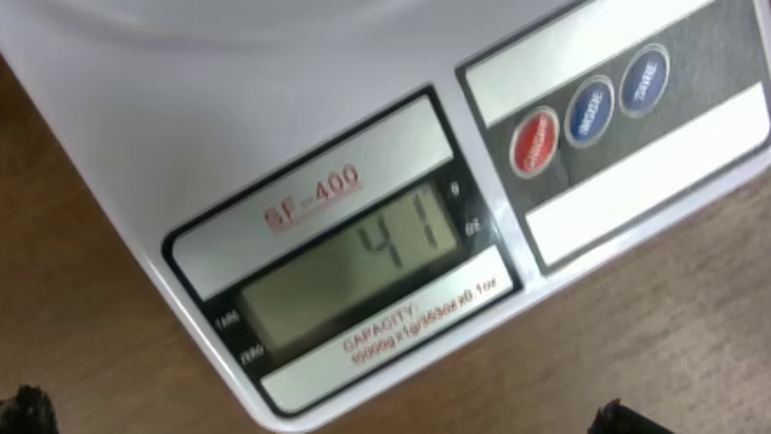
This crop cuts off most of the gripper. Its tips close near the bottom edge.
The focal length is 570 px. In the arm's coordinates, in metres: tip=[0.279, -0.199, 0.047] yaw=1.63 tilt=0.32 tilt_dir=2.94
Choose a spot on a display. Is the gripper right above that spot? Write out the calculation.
Display: pixel (388, 246)
Where the gripper would land: (314, 348)
Error right in the picture ≈ 0.016 m
Error up in the picture ≈ 0.024 m
Picture right, in the arm's axes = (cos(yaw), sin(yaw)) = (cos(1.63), sin(1.63)) = (-0.059, 0.998)
Picture up, in the arm's axes = (-sin(yaw), cos(yaw)) = (-0.998, -0.059)
Move = error right × picture right + error up × picture up = 0.016 × (-0.059, 0.998) + 0.024 × (-0.998, -0.059) = (-0.025, 0.015) m
Target = tip + move = (0.279, -0.199) + (-0.025, 0.015) = (0.254, -0.184) m
Length of the move = √((-0.025)² + 0.015²) = 0.029 m
Lined up (within 0.02 m)? 0.029 ≥ 0.02, so no
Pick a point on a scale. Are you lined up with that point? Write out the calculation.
Scale: pixel (391, 110)
Where the gripper would land: (314, 348)
Error right in the picture ≈ 0.015 m
Error up in the picture ≈ 0.054 m
Picture right, in the arm's axes = (cos(yaw), sin(yaw)) = (cos(1.63), sin(1.63)) = (-0.059, 0.998)
Picture up, in the arm's axes = (-sin(yaw), cos(yaw)) = (-0.998, -0.059)
Move = error right × picture right + error up × picture up = 0.015 × (-0.059, 0.998) + 0.054 × (-0.998, -0.059) = (-0.055, 0.012) m
Target = tip + move = (0.279, -0.199) + (-0.055, 0.012) = (0.224, -0.187) m
Length of the move = √((-0.055)² + 0.012²) = 0.056 m
Lined up (within 0.02 m)? 0.056 ≥ 0.02, so no
